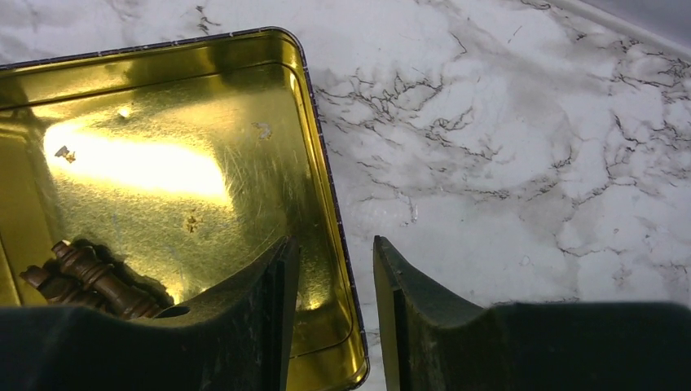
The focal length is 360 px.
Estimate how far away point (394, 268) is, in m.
0.10
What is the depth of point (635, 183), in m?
0.25
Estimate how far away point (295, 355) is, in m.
0.21
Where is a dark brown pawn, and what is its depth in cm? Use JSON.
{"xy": [59, 288], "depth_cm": 17.5}
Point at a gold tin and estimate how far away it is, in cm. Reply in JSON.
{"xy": [164, 163], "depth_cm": 19.3}
